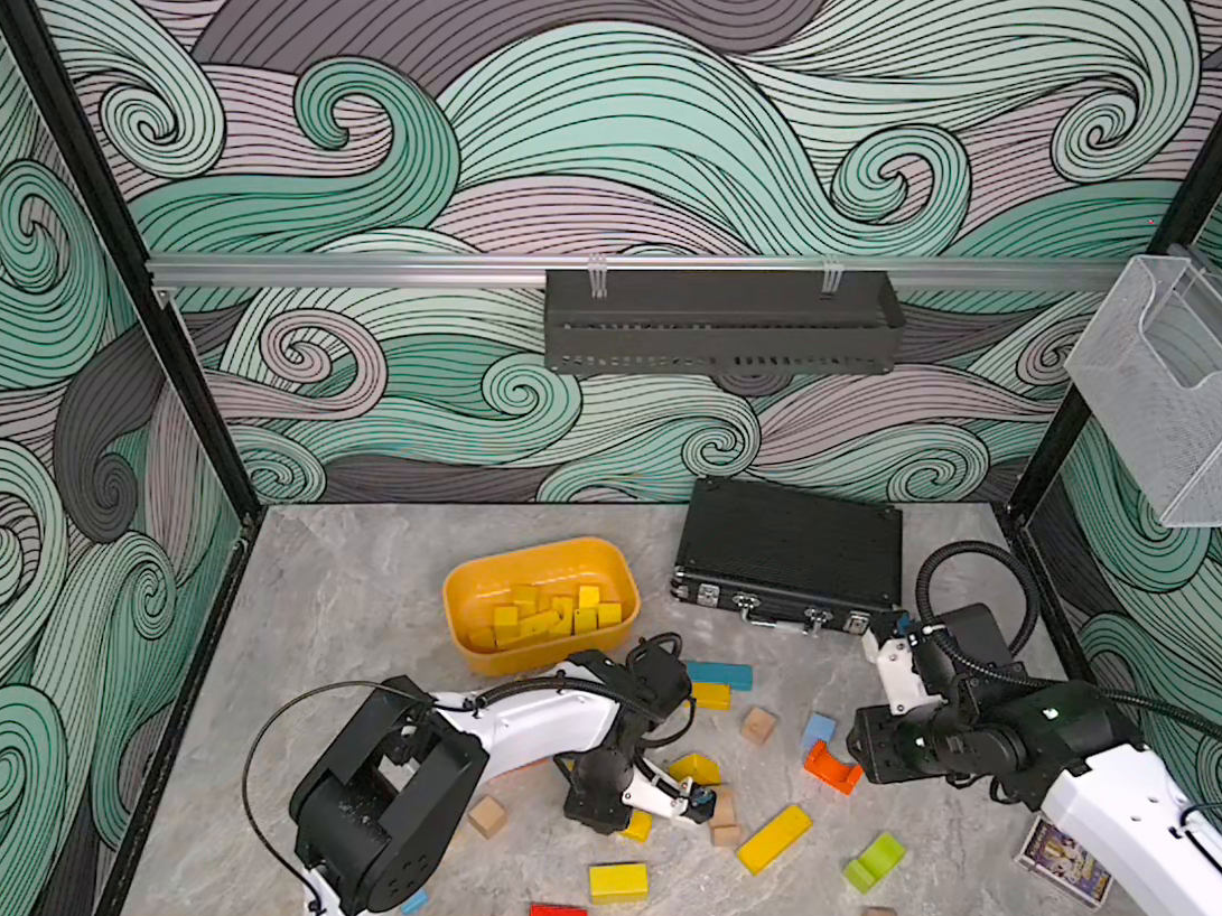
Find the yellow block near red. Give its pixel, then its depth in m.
(606, 884), 0.848 m
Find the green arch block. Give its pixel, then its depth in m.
(871, 867), 0.867 m
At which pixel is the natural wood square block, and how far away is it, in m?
(757, 725), 0.973 m
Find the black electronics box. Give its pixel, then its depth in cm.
(736, 536), 115.3 cm
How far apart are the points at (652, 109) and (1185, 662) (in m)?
0.863
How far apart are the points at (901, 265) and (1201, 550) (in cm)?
47.0
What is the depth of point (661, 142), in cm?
87.0
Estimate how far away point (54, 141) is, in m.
0.838
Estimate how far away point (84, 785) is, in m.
0.891
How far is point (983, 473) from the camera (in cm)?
124.4
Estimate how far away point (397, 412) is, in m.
1.157
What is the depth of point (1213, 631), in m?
0.907
